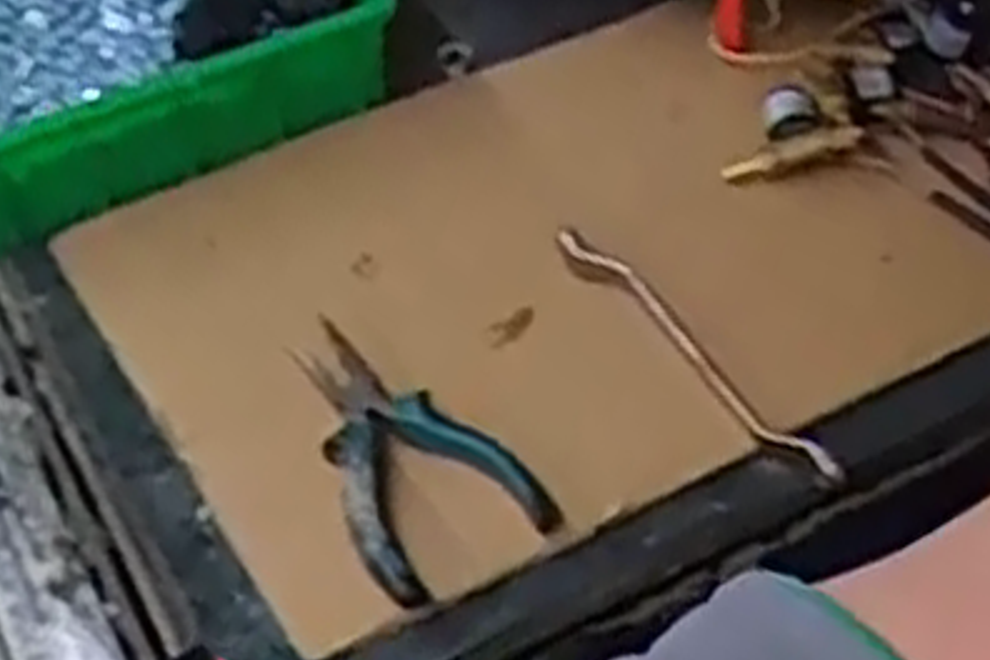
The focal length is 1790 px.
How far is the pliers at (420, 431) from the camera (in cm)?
77.3
